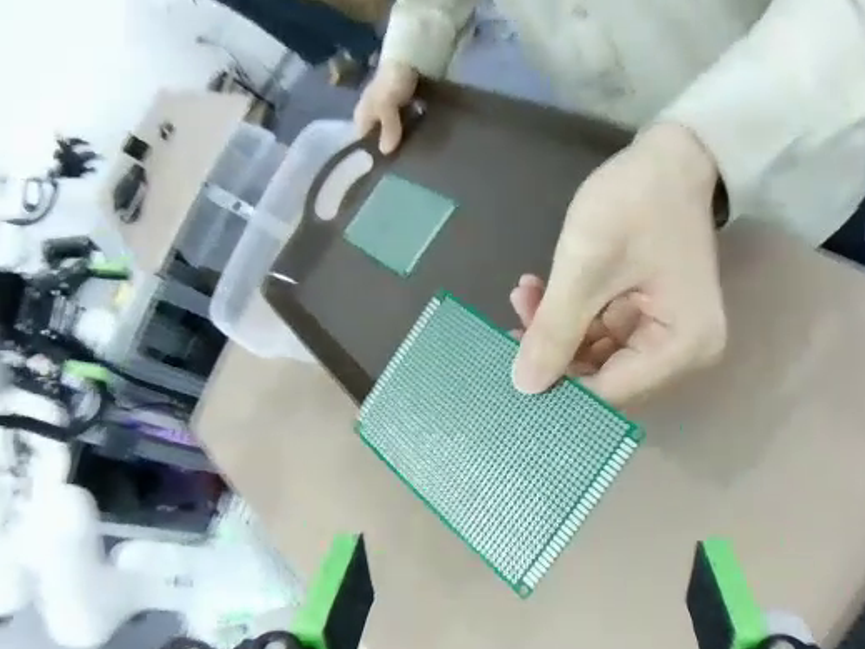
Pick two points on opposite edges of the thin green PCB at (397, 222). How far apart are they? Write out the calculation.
Real span ≈ 8.0 cm
Opposite edges: (372, 258), (422, 187)
Span in the image = √((422 − 372)² + (258 − 187)²) = 87 px
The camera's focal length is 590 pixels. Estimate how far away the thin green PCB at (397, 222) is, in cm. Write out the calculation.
Distance = focal length × real span ÷ span in the image = 590 × 8.0 ÷ 87 = 54.3 cm
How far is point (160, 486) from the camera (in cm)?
221.7
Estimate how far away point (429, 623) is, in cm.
58.8
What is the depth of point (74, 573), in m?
0.627
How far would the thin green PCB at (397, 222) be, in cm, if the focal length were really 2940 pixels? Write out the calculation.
Distance = focal length × real span ÷ span in the image = 2940 × 8.0 ÷ 87 = 270.3 cm
